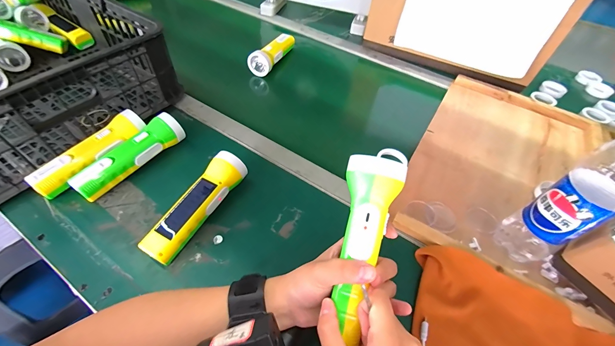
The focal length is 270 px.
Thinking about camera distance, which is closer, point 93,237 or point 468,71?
point 93,237

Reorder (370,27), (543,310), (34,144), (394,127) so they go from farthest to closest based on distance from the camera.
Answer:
(394,127), (370,27), (34,144), (543,310)

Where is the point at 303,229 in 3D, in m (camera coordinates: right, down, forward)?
(-0.005, 0.082, 0.396)

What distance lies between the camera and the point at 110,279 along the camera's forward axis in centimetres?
33.4

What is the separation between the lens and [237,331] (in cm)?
23.0

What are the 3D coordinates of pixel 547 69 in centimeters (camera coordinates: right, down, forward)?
(67.2, -28.9, 76.7)

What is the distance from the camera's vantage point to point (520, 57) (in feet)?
1.956

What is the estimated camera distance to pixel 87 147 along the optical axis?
41.8 cm

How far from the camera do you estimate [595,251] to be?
0.304 m

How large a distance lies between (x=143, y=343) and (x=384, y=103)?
0.778 meters

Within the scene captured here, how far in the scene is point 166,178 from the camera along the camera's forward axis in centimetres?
43.6

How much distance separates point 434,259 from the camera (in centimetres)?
36.4

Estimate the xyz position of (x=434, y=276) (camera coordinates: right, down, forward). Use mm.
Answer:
(164, 134, 354)

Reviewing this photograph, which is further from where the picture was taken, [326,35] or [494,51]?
[326,35]

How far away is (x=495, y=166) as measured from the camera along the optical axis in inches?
20.12

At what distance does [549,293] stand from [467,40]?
547 millimetres

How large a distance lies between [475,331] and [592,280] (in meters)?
0.146

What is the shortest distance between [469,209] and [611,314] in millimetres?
185

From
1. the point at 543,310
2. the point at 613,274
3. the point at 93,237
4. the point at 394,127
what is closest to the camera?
the point at 613,274

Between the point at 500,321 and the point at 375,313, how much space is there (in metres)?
0.237

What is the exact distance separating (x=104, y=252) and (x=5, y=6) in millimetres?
610

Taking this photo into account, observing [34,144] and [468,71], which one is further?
[468,71]

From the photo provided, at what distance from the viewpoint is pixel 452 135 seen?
54.9 centimetres
